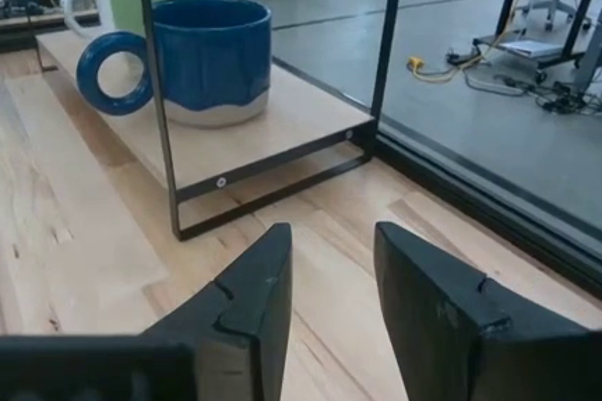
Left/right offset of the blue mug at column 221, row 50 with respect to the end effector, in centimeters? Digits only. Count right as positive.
-6.4
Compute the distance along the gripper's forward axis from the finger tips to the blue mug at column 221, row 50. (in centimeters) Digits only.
26.7
